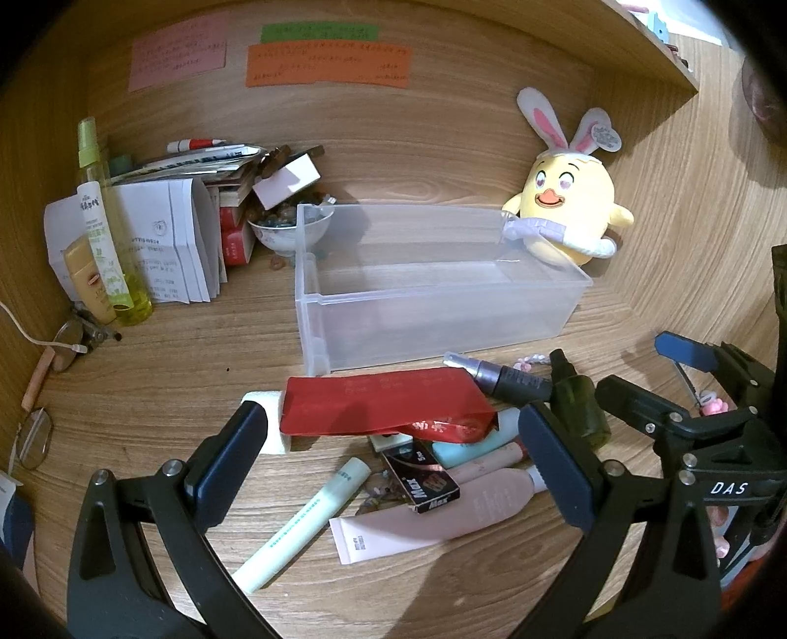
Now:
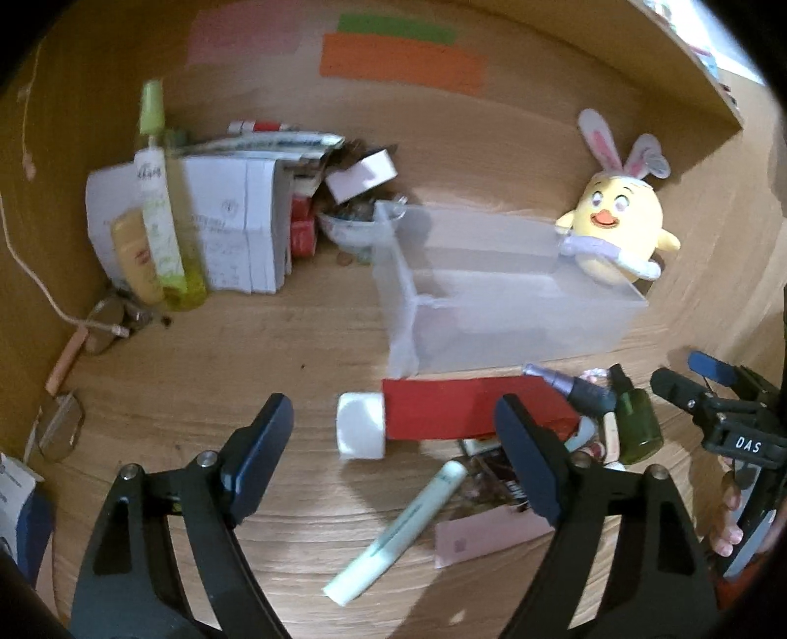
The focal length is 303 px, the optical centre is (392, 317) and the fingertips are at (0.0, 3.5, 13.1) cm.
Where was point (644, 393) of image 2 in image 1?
[588, 381]
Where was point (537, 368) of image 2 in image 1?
[459, 359]
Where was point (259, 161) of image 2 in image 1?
[178, 181]
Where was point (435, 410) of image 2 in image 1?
[336, 407]
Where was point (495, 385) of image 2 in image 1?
[405, 379]
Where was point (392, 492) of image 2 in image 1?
[299, 487]
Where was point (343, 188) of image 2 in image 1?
[268, 195]
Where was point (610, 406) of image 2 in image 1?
[544, 396]
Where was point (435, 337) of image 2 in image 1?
[349, 335]
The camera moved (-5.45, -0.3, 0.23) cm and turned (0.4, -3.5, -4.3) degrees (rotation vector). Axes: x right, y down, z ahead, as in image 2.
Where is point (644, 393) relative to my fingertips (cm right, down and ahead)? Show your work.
Match in image 1: (588, 381)
Lens distortion: too large to triangulate
Depth by eye ≈ 18.2 cm
Right of the camera ≈ 21.0 cm
Down from the camera ≈ 6.3 cm
From the fingertips = (right, down, depth) − fingertips = (21.0, 6.3, 18.2) − (0.0, 3.5, 13.1) = (21.0, 2.8, 5.1) cm
Would closing now pinch that exact spot? no
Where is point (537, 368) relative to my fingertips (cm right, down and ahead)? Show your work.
Match in image 1: (459, 359)
Lens distortion: too large to triangulate
Depth by eye ≈ 22.3 cm
Right of the camera ≈ 11.7 cm
Down from the camera ≈ 4.1 cm
From the fingertips = (right, down, depth) − fingertips = (11.7, 4.1, 22.3) − (0.0, 3.5, 13.1) = (11.7, 0.6, 9.2) cm
Would closing now pinch that exact spot? no
